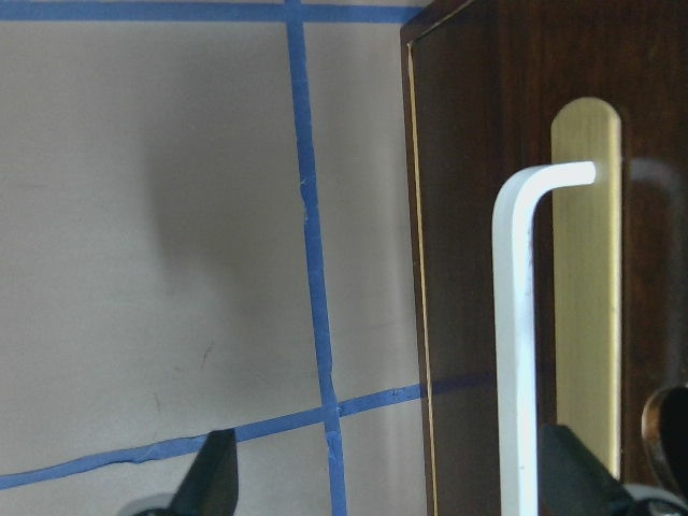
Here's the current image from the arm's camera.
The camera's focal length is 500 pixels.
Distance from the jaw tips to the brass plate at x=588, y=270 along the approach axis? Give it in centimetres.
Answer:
1.4 centimetres
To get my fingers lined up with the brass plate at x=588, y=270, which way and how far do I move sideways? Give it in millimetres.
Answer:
Right by 69 millimetres
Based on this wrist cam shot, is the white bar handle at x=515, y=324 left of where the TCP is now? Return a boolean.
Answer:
False
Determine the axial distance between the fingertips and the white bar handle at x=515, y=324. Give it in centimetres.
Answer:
0.6 centimetres
